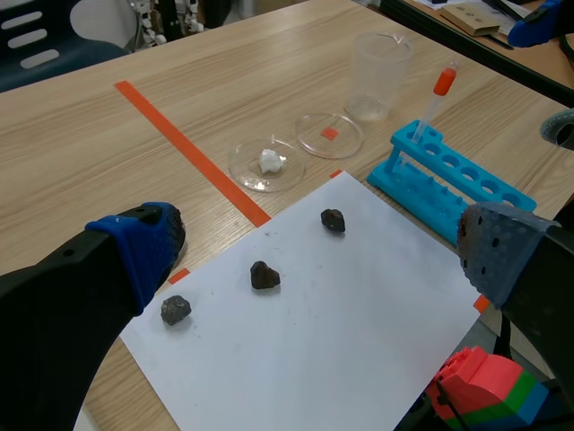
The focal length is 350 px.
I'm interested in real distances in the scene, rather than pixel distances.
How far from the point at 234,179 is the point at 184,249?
10.6 cm

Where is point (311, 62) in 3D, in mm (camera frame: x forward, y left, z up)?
(587, -36, 267)

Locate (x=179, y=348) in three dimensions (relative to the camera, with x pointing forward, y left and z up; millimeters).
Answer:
(287, 90, -104)

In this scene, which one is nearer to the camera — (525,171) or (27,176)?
(27,176)

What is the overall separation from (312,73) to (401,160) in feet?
0.82

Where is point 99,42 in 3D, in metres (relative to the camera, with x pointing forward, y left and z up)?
(1.082, 0.593, 0.556)

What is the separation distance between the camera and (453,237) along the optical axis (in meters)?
0.37

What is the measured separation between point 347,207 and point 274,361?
0.611 feet

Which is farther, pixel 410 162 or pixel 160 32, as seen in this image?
pixel 160 32

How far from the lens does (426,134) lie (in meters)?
0.37

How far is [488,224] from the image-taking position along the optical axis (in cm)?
9.4

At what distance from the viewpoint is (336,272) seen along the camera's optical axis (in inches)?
13.56

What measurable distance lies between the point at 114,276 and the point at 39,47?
1243mm

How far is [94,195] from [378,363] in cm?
32.9

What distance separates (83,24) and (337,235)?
47.27 inches

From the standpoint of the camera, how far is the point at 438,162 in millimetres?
346

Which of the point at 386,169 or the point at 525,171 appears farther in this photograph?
the point at 525,171

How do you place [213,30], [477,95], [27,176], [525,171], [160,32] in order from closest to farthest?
[27,176], [525,171], [477,95], [213,30], [160,32]

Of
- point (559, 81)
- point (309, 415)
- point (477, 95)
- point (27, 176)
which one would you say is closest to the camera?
point (309, 415)

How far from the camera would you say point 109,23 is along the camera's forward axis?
1.28m

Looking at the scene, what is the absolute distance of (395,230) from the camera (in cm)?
38.3

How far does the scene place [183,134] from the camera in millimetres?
448

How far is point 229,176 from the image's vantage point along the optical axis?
410 mm
